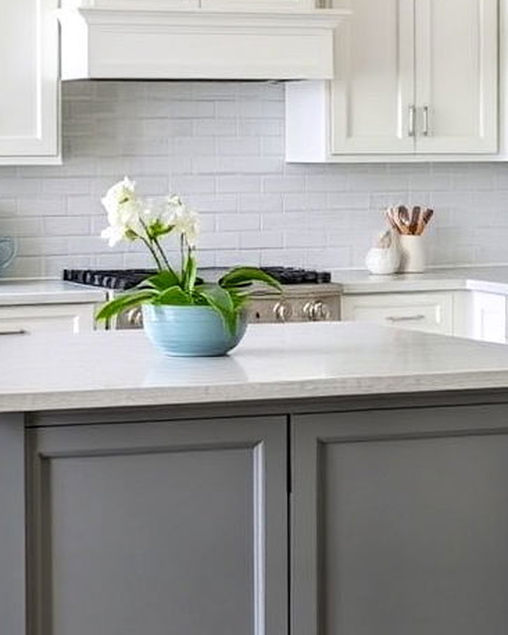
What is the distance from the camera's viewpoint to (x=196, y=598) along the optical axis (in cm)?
394

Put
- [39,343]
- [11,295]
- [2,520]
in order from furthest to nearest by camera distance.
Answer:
[11,295]
[39,343]
[2,520]

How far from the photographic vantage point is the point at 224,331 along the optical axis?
4.28 m

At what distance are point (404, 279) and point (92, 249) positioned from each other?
1.17m

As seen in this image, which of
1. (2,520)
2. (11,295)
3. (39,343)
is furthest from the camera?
(11,295)

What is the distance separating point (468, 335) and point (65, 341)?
2.91 m

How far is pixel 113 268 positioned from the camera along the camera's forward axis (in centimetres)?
719

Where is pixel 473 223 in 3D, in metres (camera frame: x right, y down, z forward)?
(0.89, -0.38, 7.78)

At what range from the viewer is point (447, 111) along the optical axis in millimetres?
7337

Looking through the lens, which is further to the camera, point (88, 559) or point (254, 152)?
point (254, 152)

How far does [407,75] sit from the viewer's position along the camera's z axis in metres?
7.26

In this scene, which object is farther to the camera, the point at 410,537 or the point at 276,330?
the point at 276,330

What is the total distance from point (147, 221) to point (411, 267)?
10.7 ft

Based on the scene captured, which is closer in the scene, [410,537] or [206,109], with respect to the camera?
[410,537]

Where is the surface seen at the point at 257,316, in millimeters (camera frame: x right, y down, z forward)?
(12, -5, 6668)

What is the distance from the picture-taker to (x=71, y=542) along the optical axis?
384 cm

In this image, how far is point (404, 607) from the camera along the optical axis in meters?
4.10

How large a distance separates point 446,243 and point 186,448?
397 centimetres

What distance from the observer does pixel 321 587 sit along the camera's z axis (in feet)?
13.2

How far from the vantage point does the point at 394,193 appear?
7635mm

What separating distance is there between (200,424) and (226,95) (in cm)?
358

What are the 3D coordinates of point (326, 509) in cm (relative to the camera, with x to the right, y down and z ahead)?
(15, 40, 403)

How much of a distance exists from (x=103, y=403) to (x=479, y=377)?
815 mm
